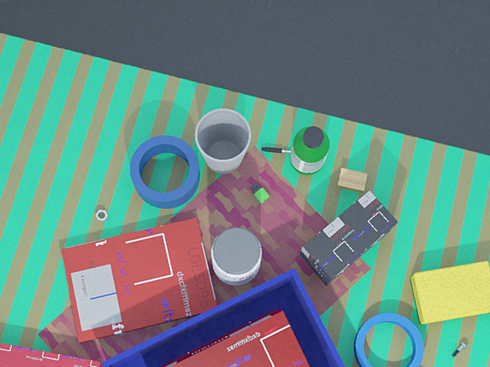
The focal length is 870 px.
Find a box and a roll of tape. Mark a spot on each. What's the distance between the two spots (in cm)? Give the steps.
Box: at (347, 238), depth ≈ 125.5 cm
Roll of tape: at (156, 149), depth ≈ 133.3 cm
Difference across the image ≈ 31.2 cm
Depth difference = 133.3 - 125.5 = 7.8 cm
Straight-line distance = sqrt(difference across the image^2 + depth difference^2) = sqrt(31.2^2 + 7.8^2) = 32.2 cm
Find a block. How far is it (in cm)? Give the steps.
Position in the image: (351, 180)
Edge pixels: (339, 177), (364, 183)
Apparent span = sqrt((364 - 339)^2 + (183 - 177)^2) = 26 px
Actual span ≈ 4.0 cm
Depth = focal length * actual span / apparent span = 870 * 4.0 / 26 = 133.8 cm
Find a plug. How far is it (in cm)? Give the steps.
Position in the image: (259, 193)
Edge pixels: (252, 185), (265, 199)
Apparent span = sqrt((265 - 252)^2 + (199 - 185)^2) = 19 px
Actual span ≈ 3.0 cm
Depth = focal length * actual span / apparent span = 870 * 3.0 / 19 = 137.4 cm
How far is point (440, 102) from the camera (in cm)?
226.8
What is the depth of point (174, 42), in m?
2.30
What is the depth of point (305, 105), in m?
2.26
